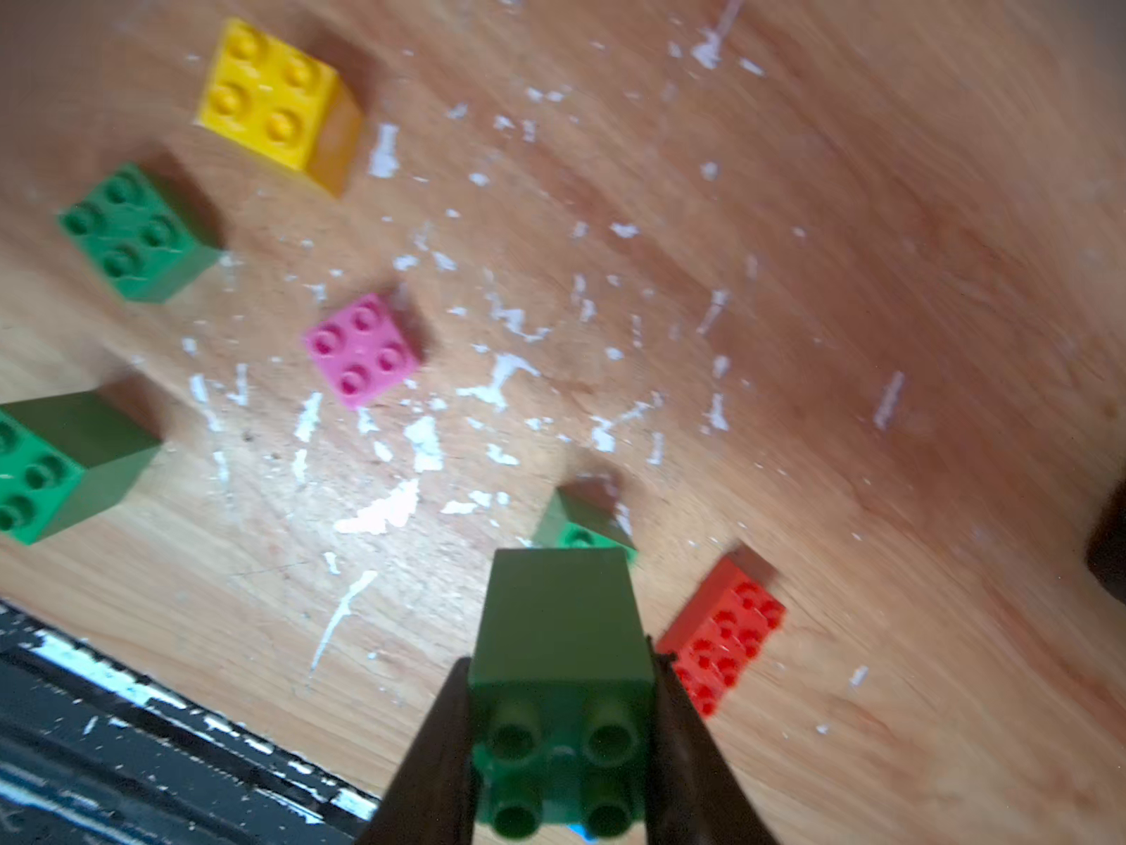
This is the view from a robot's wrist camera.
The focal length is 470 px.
**Question:** If the pink brick at x=362, y=356 stays put and the green brick at x=53, y=455 is nudged so they touch, which way is the green brick at x=53, y=455 nudged, right or left, as the camera sees it?
(A) left (B) right
**Answer:** (B) right

**Question:** If you index the photo as a matrix with rows counted from the top, does the yellow cube at x=278, y=103 sit in a later row than the green brick at x=53, y=455?
(A) yes (B) no
**Answer:** (B) no

**Question:** When handing tools across in bottom-to-top image order, which of the pink brick at x=362, y=356 or the yellow cube at x=278, y=103 passes over first?
(A) the pink brick (B) the yellow cube
**Answer:** (A) the pink brick

**Question:** To push the pink brick at x=362, y=356 toward the green brick at x=53, y=455, which side of the pink brick at x=362, y=356 does my hand go on, left or right, from the camera's view?
(A) left (B) right
**Answer:** (B) right

